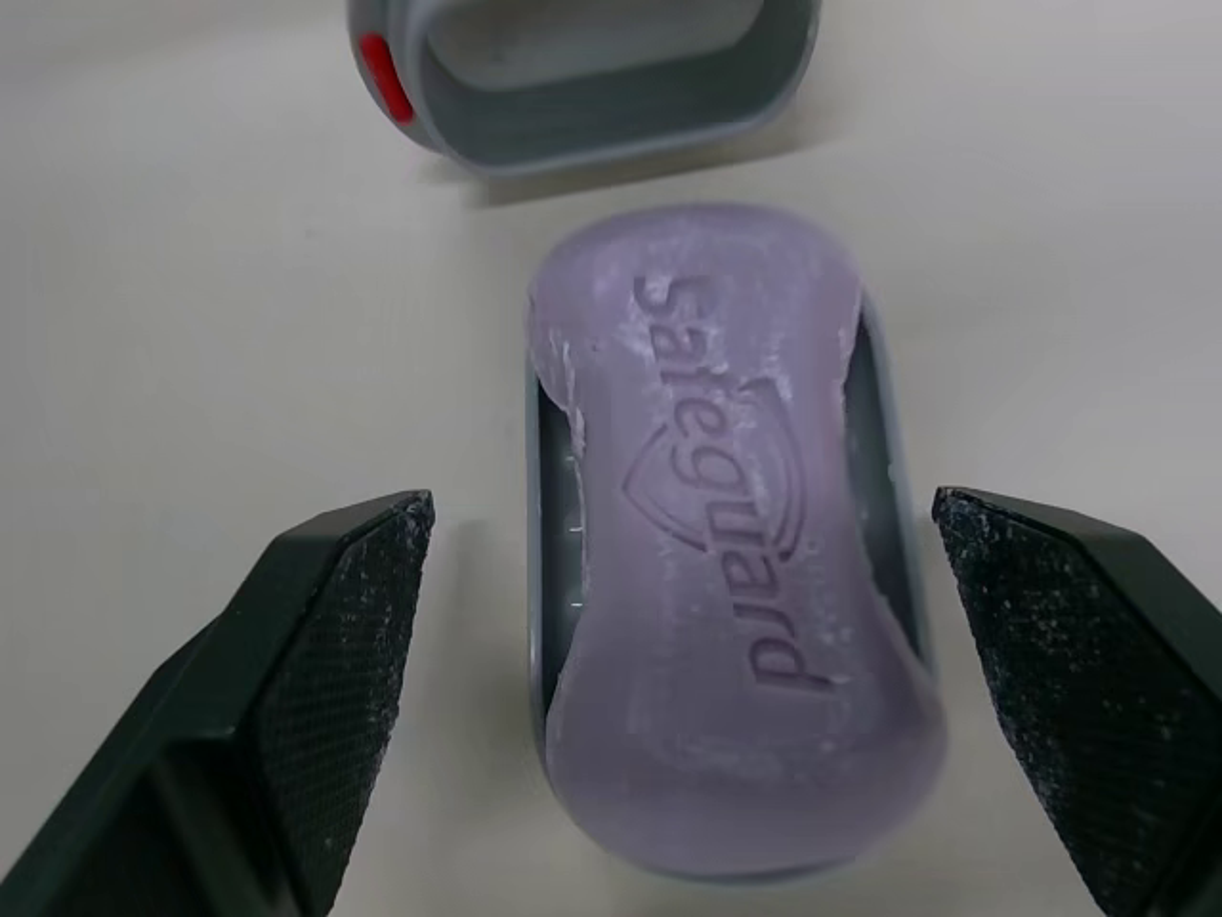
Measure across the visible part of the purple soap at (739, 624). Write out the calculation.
Real size ~ 8.2 cm
Edges: (723, 207), (750, 875)
Size in pixels = sqrt((750 - 723)**2 + (875 - 207)**2) = 669 px
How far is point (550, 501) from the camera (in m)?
0.110
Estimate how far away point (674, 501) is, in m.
0.085
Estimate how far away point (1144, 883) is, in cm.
6.3
